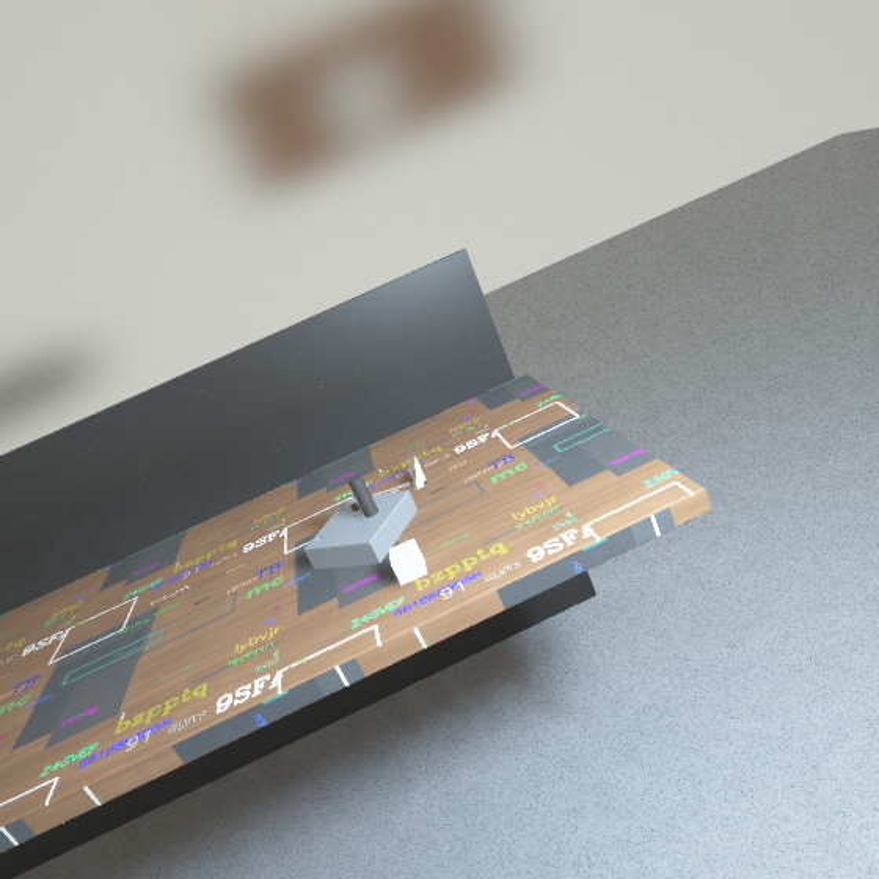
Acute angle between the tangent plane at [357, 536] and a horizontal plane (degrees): 1 degree
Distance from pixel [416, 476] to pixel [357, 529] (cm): 14.7 centimetres
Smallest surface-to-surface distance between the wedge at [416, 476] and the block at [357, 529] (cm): 5.8 centimetres
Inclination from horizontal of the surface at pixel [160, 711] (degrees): 0 degrees
